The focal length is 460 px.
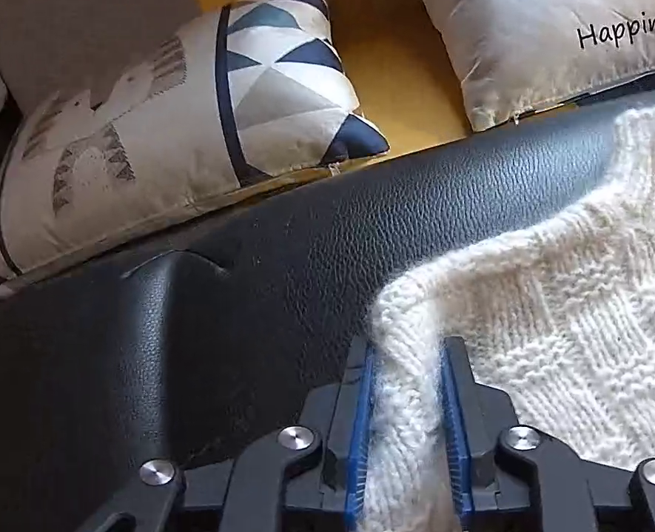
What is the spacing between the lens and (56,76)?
0.589 m

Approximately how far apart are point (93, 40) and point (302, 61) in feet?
1.289

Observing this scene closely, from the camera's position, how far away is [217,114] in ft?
1.305

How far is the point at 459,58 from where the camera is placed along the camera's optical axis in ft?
1.404

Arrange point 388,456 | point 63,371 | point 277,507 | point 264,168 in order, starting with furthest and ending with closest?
point 264,168
point 63,371
point 388,456
point 277,507

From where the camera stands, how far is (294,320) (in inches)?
6.25

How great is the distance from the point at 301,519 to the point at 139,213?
1.342ft

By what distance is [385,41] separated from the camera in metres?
0.523

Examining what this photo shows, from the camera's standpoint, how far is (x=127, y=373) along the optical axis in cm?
17.2

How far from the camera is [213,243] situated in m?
0.189

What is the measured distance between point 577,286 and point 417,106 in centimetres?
37.9

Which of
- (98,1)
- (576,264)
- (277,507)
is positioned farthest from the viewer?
(98,1)

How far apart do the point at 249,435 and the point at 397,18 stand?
0.570 metres

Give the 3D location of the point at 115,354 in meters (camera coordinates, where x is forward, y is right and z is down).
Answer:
(0.179, -0.092, 0.039)

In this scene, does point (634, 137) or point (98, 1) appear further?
point (98, 1)

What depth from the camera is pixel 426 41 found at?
0.501m

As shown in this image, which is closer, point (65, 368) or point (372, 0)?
point (65, 368)

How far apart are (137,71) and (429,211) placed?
45.7 centimetres

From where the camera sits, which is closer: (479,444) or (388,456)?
(479,444)

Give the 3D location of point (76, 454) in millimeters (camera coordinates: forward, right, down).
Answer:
(162, -110, 81)

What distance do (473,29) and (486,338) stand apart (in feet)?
1.316

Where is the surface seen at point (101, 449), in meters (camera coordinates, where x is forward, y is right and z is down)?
(0.160, -0.095, 0.075)

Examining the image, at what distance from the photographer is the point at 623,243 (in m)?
0.119
